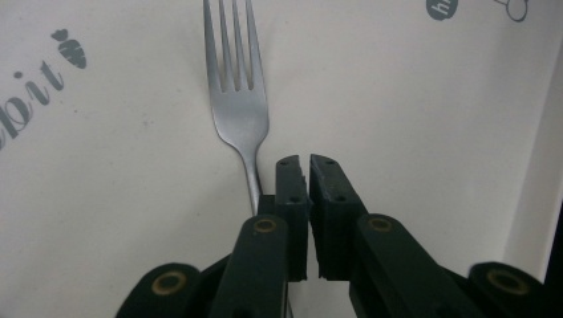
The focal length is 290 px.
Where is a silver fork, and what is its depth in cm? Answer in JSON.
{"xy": [237, 96], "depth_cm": 12.7}
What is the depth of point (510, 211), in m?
0.14
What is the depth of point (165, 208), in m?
0.11
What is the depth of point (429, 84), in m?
0.15
